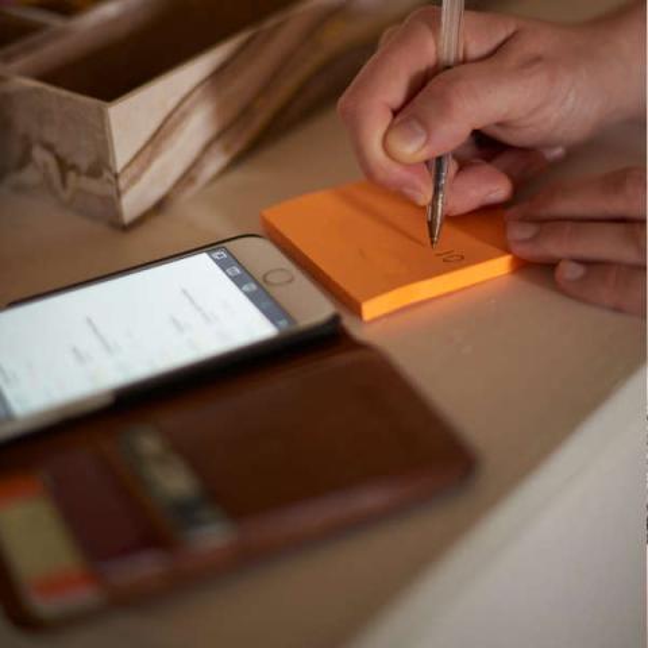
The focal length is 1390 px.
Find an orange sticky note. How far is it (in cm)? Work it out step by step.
Pixel: (386, 247)
Edge pixels: (267, 231), (519, 263)
Size in the image = sqrt((519 - 267)^2 + (263 - 231)^2) = 254 px
Actual size: about 10.0 cm
Distance from the camera = focal length * actual size / size in the image = 1390 * 10.0 / 254 = 54.7 cm
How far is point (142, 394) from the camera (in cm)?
47.2
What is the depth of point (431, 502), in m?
0.440
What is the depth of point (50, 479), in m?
0.437
